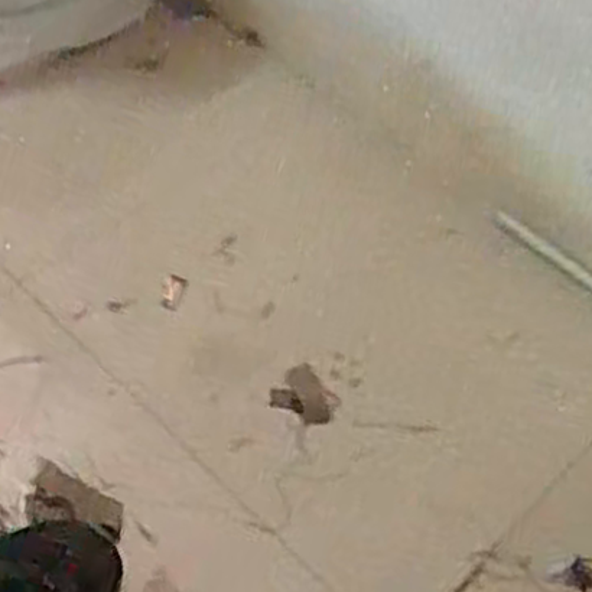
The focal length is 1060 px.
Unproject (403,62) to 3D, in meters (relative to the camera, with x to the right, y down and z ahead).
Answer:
(0.150, -0.327, 1.485)

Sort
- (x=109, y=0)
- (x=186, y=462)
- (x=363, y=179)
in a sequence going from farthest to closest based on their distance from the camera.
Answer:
(x=363, y=179) → (x=109, y=0) → (x=186, y=462)

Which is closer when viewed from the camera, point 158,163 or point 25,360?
point 25,360

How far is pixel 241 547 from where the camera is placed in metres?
1.129

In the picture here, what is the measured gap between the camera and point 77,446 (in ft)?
3.821

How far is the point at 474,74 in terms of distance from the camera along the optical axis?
4.723 feet

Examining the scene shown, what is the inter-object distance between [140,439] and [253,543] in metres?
0.173

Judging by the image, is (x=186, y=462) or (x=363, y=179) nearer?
(x=186, y=462)

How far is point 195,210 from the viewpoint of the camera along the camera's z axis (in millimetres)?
1462

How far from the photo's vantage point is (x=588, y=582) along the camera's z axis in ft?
3.755

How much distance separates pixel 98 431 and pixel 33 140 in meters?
0.452

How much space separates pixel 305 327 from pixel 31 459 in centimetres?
39.0

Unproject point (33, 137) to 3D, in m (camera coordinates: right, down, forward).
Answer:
(-0.357, -0.215, 1.422)

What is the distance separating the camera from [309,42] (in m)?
1.561

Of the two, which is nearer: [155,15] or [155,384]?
[155,384]

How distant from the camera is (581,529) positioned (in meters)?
1.192

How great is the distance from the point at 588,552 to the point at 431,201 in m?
0.543

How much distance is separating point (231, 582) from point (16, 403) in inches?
12.16

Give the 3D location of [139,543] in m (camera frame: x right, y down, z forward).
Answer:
(-0.161, 0.253, 1.103)

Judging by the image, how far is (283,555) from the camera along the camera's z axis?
113.1 centimetres

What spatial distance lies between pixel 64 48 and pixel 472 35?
0.546 m

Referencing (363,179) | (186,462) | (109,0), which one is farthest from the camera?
(363,179)

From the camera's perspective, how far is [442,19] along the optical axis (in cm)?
140.6
